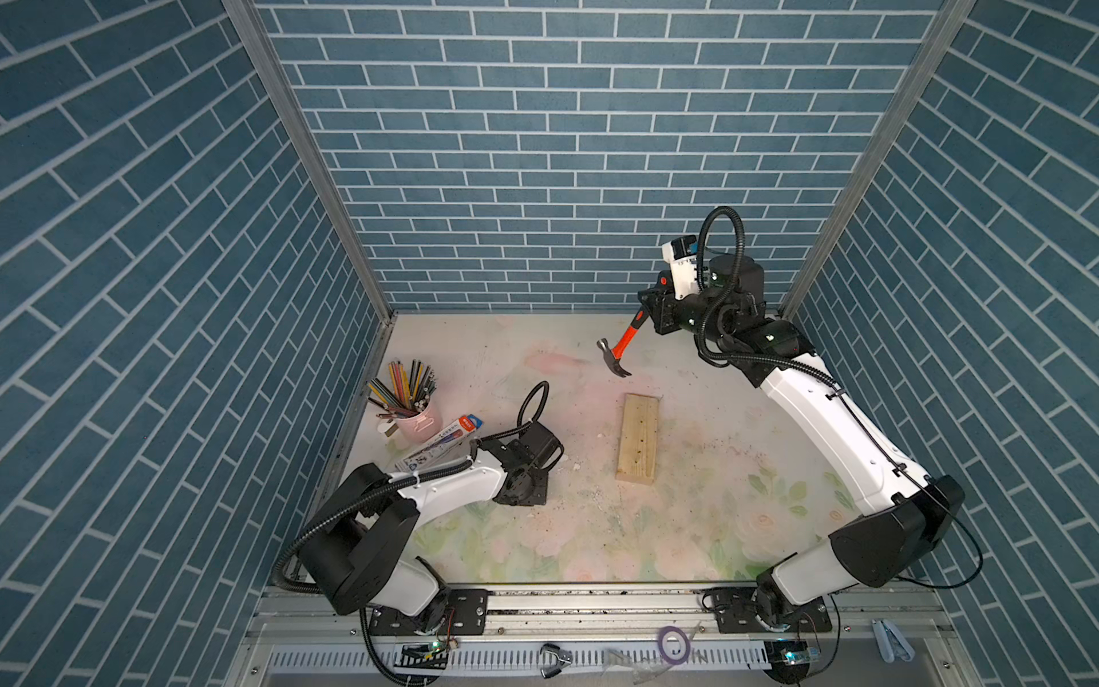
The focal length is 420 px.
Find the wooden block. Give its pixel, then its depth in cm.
(636, 462), 89.8 cm
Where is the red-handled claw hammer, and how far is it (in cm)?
(611, 356), 86.3 cm
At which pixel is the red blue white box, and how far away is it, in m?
(465, 426), 0.984 m
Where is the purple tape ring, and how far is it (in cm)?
(661, 634), 72.9 cm
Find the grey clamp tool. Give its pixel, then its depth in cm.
(892, 644), 71.1 cm
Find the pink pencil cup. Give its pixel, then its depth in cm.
(420, 428), 90.3 cm
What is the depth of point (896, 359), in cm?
86.2
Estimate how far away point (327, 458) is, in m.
0.987
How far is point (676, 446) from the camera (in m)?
0.966
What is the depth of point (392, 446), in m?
0.966
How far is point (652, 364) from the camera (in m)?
1.127
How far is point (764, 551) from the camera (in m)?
0.829
